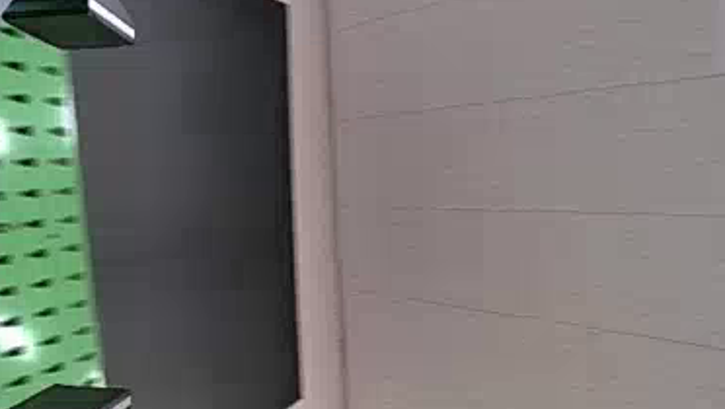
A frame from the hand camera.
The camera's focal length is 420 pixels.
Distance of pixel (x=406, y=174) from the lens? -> 132.9 centimetres
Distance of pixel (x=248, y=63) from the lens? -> 109.0 centimetres
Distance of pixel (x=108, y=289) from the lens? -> 81.2 centimetres
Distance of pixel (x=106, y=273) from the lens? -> 80.8 centimetres
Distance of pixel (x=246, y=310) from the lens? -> 111.8 centimetres
